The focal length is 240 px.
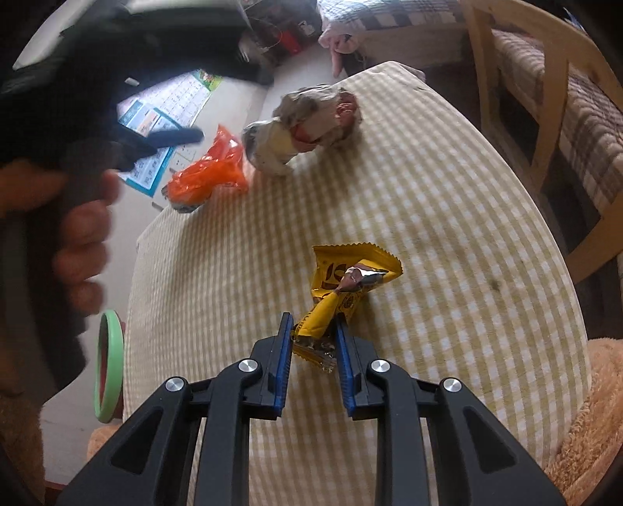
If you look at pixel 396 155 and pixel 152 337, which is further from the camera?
pixel 152 337

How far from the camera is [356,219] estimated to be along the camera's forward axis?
0.520 feet

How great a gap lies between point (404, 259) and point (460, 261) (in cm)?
3.3

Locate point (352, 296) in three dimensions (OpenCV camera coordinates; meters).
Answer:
(0.021, 0.017, 0.120)

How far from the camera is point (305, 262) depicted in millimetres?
169

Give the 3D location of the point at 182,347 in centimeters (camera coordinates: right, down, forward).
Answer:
(-13.7, 9.0, 21.6)

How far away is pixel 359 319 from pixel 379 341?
1.8 centimetres

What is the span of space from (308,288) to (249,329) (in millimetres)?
59

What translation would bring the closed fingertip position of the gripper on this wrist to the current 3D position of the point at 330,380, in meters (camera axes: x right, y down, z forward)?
(0.010, 0.033, 0.001)

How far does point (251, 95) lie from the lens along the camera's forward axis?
51.96 inches

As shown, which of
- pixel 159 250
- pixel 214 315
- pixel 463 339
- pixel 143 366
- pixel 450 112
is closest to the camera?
pixel 463 339

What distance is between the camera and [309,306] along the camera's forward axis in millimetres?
155

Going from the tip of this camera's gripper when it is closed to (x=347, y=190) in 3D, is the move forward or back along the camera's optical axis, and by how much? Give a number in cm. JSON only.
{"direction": "forward", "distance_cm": 4.2}

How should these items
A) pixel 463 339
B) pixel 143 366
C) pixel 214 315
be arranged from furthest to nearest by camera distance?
1. pixel 143 366
2. pixel 214 315
3. pixel 463 339

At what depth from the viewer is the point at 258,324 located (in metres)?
0.173

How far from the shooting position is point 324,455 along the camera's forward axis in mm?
112

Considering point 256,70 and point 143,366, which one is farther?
point 143,366

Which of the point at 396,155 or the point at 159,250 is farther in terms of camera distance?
the point at 159,250

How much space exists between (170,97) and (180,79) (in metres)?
0.177

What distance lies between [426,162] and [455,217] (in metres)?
0.049

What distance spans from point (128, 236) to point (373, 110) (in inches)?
30.17

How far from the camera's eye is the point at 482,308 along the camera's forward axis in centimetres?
10.0

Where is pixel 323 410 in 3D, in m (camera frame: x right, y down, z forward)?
(0.007, 0.089, 0.124)

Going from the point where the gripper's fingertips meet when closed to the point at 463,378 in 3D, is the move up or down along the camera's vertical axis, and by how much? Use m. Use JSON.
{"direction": "down", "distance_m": 0.022}

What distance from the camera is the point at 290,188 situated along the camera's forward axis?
205 millimetres

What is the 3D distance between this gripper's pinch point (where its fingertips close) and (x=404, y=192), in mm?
104

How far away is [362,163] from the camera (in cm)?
17.3
